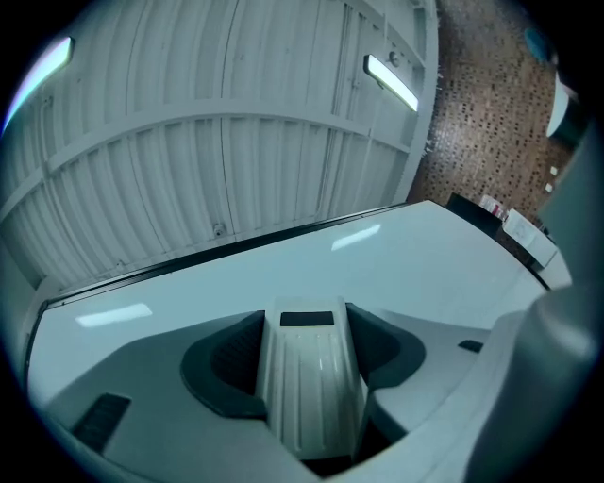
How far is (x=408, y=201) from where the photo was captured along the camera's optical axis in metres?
2.165

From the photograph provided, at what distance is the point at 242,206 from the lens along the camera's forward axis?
128.6 cm

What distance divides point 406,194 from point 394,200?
24.4 centimetres

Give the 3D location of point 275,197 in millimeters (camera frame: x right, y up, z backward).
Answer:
(-289, 434, -1421)

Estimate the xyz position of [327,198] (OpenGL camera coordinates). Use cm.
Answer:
(32.5, 54.0, -181.2)

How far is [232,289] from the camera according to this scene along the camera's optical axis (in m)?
0.117

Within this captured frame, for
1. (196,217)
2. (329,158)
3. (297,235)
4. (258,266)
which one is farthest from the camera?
(329,158)

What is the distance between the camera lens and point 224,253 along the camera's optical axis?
149 mm

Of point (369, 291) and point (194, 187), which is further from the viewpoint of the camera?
point (194, 187)

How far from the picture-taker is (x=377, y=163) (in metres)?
1.893

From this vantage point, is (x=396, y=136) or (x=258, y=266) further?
(x=396, y=136)

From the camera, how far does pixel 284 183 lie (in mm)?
1380

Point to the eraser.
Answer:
(311, 377)

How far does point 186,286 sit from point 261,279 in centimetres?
7.4

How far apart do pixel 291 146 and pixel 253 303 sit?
1429mm

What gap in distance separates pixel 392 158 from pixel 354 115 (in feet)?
3.864

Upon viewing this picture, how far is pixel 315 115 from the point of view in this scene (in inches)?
39.63

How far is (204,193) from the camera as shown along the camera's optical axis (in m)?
1.033
